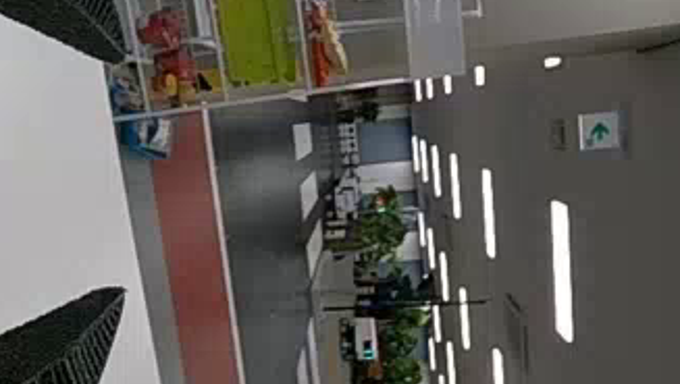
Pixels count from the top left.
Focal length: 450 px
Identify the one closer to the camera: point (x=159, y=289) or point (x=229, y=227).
point (x=159, y=289)

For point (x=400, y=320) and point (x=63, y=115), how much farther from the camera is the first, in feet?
28 ft

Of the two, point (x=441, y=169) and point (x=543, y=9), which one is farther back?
point (x=441, y=169)

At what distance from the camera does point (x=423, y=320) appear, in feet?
30 ft

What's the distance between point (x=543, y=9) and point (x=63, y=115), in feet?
7 ft

